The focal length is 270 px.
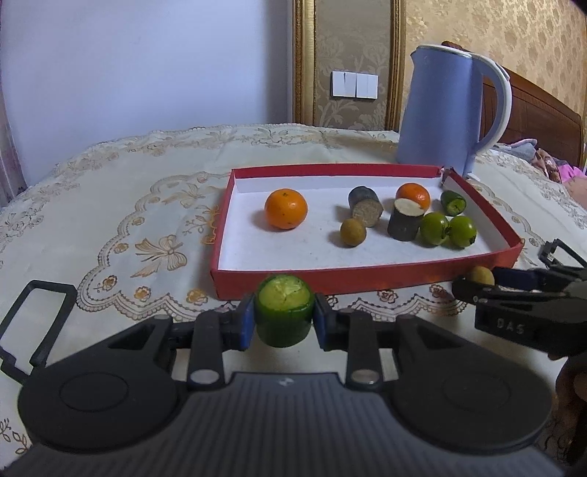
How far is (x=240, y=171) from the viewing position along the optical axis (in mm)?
344

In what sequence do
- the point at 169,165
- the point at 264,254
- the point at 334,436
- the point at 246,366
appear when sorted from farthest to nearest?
the point at 169,165 → the point at 264,254 → the point at 246,366 → the point at 334,436

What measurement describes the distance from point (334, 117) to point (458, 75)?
1.990 ft

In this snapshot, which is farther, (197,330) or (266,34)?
(266,34)

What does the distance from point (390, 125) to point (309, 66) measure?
384mm

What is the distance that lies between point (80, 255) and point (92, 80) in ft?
2.865

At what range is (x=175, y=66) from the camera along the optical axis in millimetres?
765

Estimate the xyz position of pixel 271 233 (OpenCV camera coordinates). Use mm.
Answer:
(-14, 2, 284)

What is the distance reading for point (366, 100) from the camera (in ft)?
2.851

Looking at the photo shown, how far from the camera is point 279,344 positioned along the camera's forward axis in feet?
0.454

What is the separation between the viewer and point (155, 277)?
22.9 cm

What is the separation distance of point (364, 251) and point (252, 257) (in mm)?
108

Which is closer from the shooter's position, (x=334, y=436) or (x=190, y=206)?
(x=334, y=436)

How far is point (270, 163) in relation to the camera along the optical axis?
1.459 feet

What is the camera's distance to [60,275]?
0.223 metres

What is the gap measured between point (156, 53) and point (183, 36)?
11.1cm

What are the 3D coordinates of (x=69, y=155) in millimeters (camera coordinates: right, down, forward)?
(-875, -312, 823)

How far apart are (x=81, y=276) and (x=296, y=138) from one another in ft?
1.577

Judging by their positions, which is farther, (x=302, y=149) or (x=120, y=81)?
(x=120, y=81)

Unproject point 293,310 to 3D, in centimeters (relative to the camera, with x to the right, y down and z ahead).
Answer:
(0.4, 3.8, 12.8)

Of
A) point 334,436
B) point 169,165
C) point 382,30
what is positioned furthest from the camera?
point 382,30

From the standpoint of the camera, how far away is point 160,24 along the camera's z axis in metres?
0.661

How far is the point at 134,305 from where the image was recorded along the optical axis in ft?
0.662
